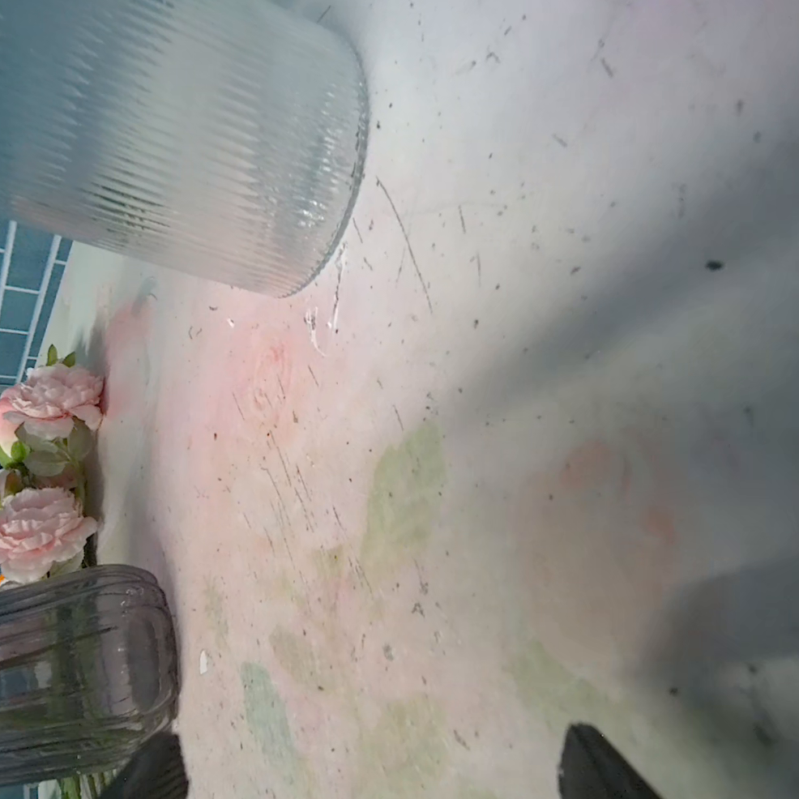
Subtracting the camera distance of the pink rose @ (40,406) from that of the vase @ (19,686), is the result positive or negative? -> negative
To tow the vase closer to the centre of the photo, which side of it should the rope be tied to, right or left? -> right
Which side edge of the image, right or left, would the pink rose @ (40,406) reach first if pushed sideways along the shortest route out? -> left
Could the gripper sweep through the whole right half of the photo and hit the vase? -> no
